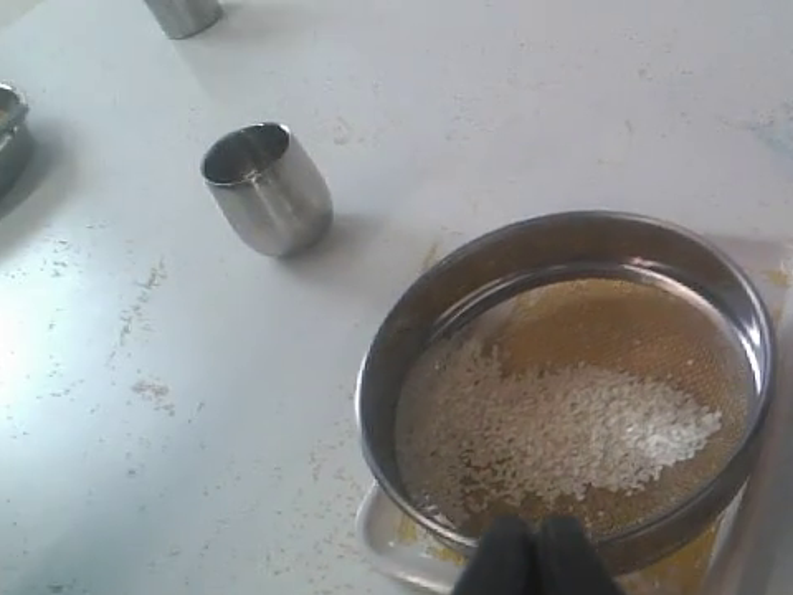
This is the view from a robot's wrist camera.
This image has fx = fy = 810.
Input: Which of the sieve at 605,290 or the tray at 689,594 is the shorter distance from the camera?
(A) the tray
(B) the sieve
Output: (A) the tray
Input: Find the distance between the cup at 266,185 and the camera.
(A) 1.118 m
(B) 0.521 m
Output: (B) 0.521 m
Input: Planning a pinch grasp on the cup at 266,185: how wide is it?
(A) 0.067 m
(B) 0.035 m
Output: (A) 0.067 m
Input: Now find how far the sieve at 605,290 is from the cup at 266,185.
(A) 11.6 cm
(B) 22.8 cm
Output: (B) 22.8 cm
